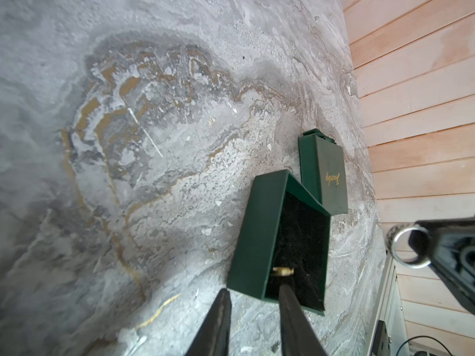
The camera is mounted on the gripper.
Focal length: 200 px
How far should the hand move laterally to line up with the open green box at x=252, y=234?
0.2 cm left

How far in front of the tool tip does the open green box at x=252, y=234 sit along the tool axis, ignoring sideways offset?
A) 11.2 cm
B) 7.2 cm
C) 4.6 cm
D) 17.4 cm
C) 4.6 cm

